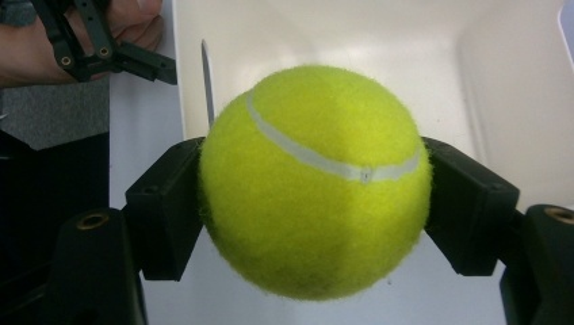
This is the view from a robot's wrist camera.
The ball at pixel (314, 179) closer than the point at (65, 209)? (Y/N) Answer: Y
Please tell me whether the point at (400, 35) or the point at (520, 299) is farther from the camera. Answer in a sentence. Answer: That's the point at (400, 35).
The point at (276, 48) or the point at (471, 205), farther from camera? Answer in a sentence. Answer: I think the point at (276, 48).
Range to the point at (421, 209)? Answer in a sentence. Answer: I'd say 79 mm.
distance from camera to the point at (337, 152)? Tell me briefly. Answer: Roughly 67 mm from the viewpoint.
